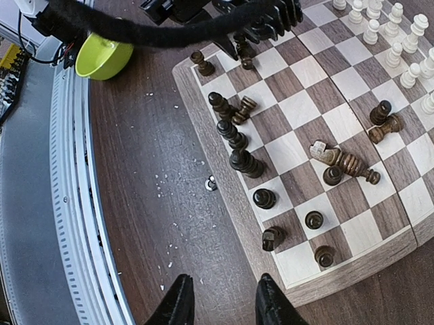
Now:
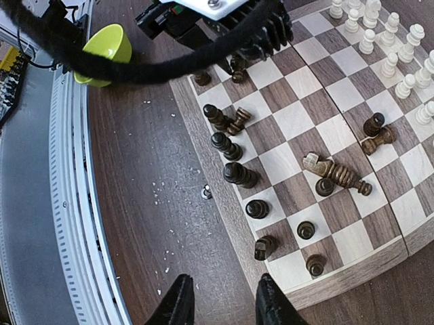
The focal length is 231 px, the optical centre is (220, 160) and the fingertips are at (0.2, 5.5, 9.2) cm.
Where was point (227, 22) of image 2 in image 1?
[239, 2]
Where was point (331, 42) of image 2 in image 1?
[336, 33]
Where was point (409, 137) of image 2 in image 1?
[415, 126]
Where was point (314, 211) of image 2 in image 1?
[322, 201]
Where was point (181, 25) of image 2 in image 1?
[188, 10]
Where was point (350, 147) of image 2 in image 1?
[357, 136]
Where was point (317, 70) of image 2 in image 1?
[322, 60]
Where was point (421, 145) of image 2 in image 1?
[427, 135]
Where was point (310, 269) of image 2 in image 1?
[320, 260]
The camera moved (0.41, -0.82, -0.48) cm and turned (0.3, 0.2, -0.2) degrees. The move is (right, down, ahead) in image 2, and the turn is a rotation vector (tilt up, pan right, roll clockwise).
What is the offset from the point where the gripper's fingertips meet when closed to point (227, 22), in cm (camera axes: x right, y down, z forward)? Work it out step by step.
Match in image 1: (239, 2)
Lens distortion: too large to triangulate
Estimated depth ≈ 9.8 cm
Right of the camera ≈ 0.3 cm
Down from the camera ≈ -6.7 cm
Offset = (right, down, depth) - fingertips = (0.3, -6.7, 9.8) - (0.2, 5.5, 9.2) = (0.1, -12.2, 0.6) cm
Between the fingers? no
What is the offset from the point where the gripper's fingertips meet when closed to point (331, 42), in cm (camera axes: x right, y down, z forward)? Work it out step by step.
Match in image 1: (336, 33)
Lens distortion: too large to triangulate
Estimated depth ≈ 20.5 cm
Right of the camera ≈ 11.9 cm
Down from the camera ≈ -12.6 cm
Offset = (right, down, depth) - fingertips = (11.9, -12.6, 20.5) - (0.2, 5.5, 9.2) = (11.7, -18.1, 11.3) cm
Between the fingers? no
